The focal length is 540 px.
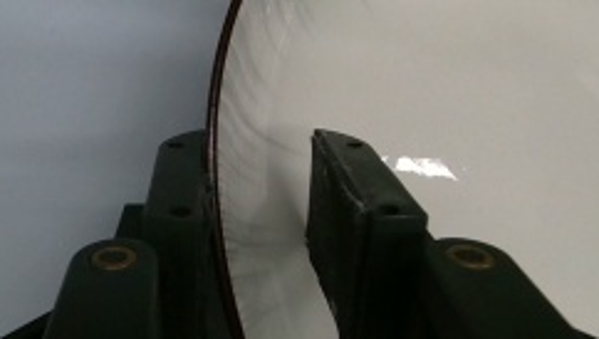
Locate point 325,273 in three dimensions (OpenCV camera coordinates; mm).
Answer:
(4, 17, 90)

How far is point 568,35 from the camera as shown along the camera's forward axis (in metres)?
0.166

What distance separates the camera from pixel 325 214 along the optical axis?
0.291ft

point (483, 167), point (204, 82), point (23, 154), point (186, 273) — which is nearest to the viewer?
point (186, 273)

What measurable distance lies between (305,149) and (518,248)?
6.2 centimetres

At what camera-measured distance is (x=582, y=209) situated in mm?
154

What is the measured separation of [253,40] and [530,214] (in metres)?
0.088

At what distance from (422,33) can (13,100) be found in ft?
0.327

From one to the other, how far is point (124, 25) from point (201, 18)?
0.061 ft

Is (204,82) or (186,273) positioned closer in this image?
(186,273)

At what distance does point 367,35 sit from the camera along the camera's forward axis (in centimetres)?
13.4

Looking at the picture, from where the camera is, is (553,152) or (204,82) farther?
(553,152)

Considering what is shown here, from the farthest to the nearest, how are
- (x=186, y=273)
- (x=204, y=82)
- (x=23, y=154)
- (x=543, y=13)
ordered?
(x=543, y=13), (x=204, y=82), (x=23, y=154), (x=186, y=273)

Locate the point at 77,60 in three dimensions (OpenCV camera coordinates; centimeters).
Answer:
(-4.8, -2.4, 11.1)

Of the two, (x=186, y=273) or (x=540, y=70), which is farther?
(x=540, y=70)

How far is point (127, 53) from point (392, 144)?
0.212 ft

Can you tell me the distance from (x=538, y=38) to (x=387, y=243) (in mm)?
114

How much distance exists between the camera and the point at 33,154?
0.101 metres

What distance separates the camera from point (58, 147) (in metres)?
0.104

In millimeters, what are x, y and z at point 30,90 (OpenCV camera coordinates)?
(-55, -16, 104)

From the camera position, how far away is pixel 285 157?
113 millimetres

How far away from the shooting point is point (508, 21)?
0.158 meters

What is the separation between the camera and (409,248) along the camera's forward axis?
0.074 metres
